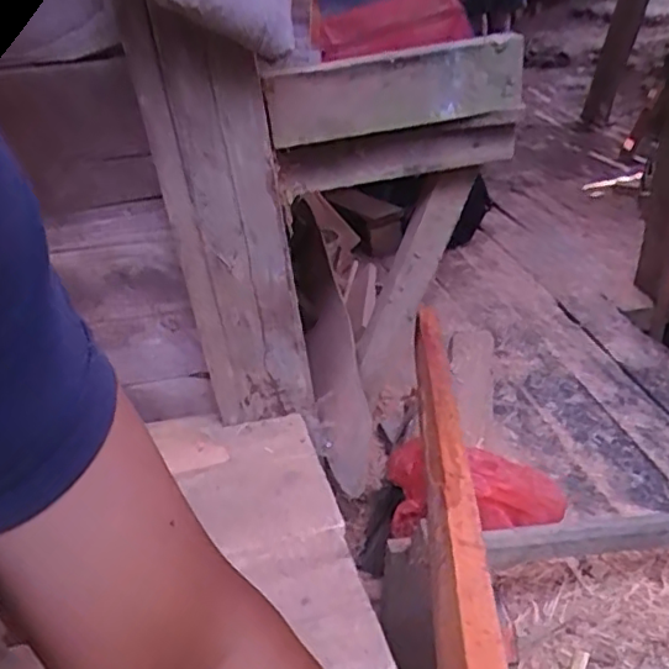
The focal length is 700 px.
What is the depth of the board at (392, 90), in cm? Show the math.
Edge pixels: (268, 111), (523, 69)
Actual size ≈ 29.5 cm
Size in pixels = √((523 − 268)² + (111 − 69)²) = 258 px
Distance from the camera = focal length × actual size / size in pixels = 700 × 29.5 / 258 = 80.0 cm
